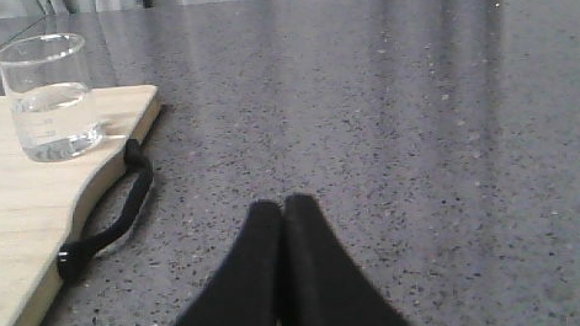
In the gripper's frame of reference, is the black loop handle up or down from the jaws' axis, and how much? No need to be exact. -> down by 9 cm
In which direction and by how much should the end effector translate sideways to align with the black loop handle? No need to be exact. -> left by 9 cm
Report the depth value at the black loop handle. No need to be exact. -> 27 cm
